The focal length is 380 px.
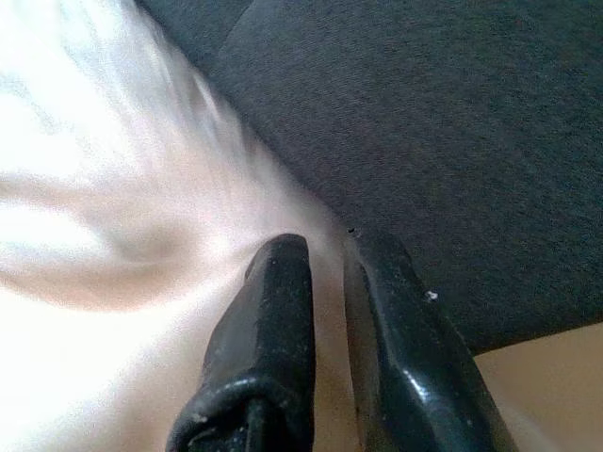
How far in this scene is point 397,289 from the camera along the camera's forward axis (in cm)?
6.4

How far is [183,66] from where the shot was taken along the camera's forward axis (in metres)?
0.263

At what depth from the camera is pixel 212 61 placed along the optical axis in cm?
25.6

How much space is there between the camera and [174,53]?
0.268 metres

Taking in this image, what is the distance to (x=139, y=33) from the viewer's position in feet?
0.869

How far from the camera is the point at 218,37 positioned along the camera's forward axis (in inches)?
9.84

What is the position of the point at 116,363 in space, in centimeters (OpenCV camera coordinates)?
(-4.4, 3.4, 9.1)

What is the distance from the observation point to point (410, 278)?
0.221 feet

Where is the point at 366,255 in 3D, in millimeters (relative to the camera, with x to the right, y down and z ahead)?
(14, 7, 75)

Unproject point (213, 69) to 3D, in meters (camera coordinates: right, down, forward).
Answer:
(-0.058, -0.106, 0.256)

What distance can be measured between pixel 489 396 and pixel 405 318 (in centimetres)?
1.9

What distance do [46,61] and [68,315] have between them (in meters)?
0.167

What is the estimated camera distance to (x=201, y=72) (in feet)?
0.862

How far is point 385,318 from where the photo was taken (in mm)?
60
